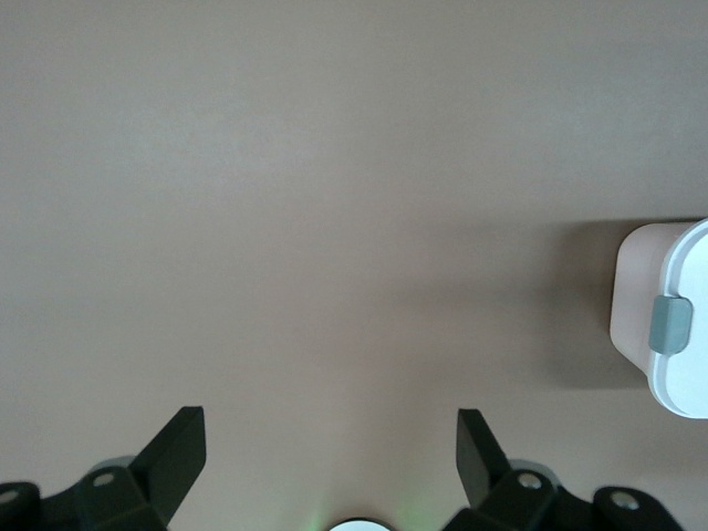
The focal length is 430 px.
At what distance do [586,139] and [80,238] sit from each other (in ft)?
2.353

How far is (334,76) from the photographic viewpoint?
558 millimetres

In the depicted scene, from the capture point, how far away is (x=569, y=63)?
55.2 cm

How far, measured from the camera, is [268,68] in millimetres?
557

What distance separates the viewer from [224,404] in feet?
2.166

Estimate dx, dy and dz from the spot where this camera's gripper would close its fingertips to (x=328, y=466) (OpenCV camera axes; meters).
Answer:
(-0.037, 0.251, 0.518)

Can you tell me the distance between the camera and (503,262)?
24.00 inches

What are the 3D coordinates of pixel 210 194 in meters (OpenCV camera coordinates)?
(-0.203, -0.105, 0.592)

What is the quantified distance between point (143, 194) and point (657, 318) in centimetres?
66.2

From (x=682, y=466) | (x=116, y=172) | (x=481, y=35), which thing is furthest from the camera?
(x=682, y=466)

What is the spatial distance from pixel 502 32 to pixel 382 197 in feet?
0.850

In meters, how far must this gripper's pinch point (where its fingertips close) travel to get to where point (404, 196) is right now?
0.463

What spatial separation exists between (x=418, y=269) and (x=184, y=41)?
434 millimetres

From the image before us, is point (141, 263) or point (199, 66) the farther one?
point (141, 263)

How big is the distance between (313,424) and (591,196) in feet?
1.725

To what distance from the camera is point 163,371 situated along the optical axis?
64.9 cm

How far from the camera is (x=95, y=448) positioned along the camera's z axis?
0.680 m

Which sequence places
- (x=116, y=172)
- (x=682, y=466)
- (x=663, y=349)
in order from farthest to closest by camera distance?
(x=682, y=466), (x=116, y=172), (x=663, y=349)

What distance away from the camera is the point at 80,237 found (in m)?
0.607

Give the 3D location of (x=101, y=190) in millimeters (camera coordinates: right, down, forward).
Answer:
(-357, -111, 592)

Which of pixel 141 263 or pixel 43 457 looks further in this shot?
pixel 43 457

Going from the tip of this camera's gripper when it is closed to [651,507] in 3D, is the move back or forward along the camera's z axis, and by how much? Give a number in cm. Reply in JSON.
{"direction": "back", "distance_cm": 7.1}

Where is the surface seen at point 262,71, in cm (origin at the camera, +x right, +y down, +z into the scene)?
(-12.4, -26.0, 55.8)

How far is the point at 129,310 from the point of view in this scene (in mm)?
630

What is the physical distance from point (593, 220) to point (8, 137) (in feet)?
2.667

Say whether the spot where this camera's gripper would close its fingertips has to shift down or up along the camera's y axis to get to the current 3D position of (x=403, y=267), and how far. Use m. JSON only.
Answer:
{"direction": "up", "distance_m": 0.067}
